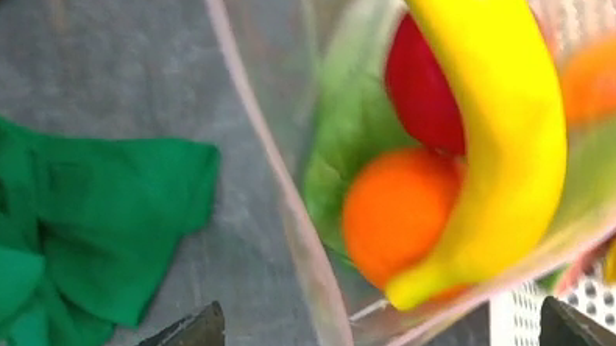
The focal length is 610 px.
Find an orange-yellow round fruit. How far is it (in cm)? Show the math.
Position in the image: (401, 198)
Edge pixels: (363, 274), (425, 150)
Span in pixels = √((425 − 363)² + (274 − 150)²) = 139 px
True span ≈ 6.5 cm
Distance = focal length × true span ÷ span in pixels = 610 × 6.5 ÷ 139 = 28.5 cm
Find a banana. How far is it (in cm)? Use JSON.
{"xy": [467, 3], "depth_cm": 18.2}
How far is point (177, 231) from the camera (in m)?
0.463
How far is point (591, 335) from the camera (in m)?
0.117
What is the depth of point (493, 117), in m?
0.205
